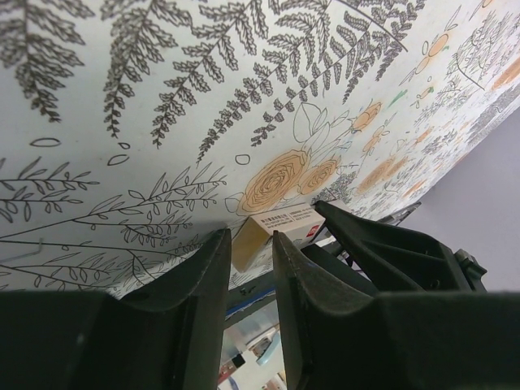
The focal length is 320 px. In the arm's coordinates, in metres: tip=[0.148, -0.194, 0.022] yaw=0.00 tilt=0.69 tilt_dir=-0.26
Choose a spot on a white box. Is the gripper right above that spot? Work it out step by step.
White box: at (301, 223)
Where the gripper would land: (242, 226)
Gap right in the picture ~ 0.030 m
Gap up in the picture ~ -0.016 m
Picture right, in the arm's axes = (cos(yaw), sin(yaw)) = (cos(0.00), sin(0.00)) = (1.000, 0.000)
Picture up, in the arm's axes = (-sin(yaw), cos(yaw)) = (0.000, 1.000)
Move = gap right * picture right + gap up * picture up = 0.030 * (1.000, 0.000) + (-0.016) * (0.000, 1.000) = (0.030, -0.016) m
Target = tip + move = (0.148, -0.194) + (0.030, -0.016) = (0.178, -0.210) m
Distance to move = sqrt(0.030**2 + (-0.016)**2) = 0.034 m
Lined up (within 0.02 m)? 0.034 >= 0.02, so no
